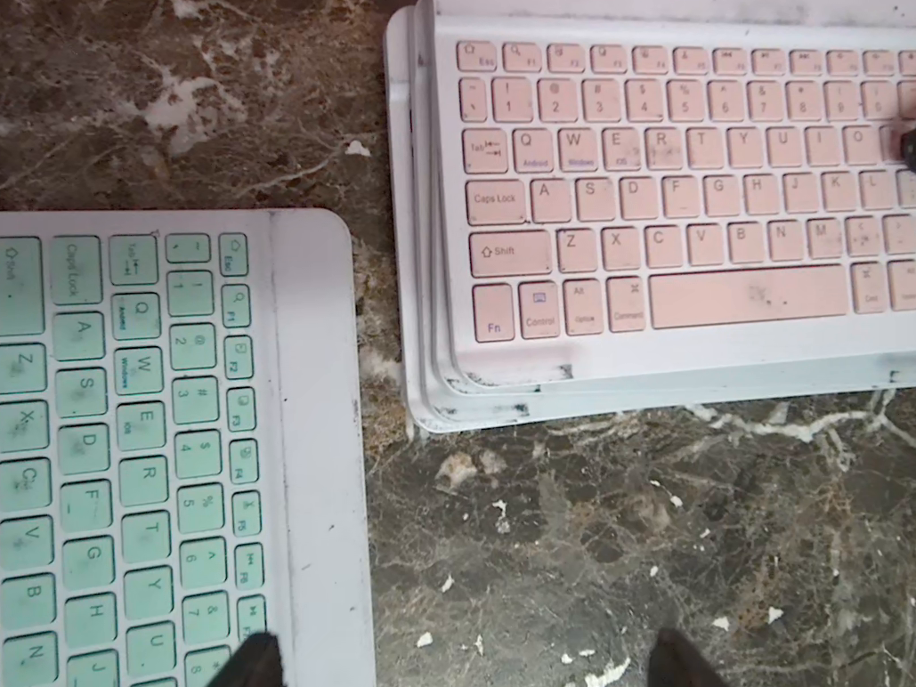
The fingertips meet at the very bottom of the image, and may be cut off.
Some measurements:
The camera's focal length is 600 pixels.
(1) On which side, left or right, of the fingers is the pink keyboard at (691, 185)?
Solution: Right, judging by the image.
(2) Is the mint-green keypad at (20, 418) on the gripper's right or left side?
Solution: Left.
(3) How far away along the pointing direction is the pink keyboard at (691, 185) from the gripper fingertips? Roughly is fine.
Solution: I'd say 0.16 m.
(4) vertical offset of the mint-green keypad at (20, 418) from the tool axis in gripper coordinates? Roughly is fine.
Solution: The gripper should go 0.02 m down.
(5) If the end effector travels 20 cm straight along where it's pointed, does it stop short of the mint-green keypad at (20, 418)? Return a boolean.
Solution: false
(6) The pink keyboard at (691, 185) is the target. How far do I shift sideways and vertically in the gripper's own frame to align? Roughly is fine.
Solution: The gripper should go 0.09 m right and 0.03 m up.
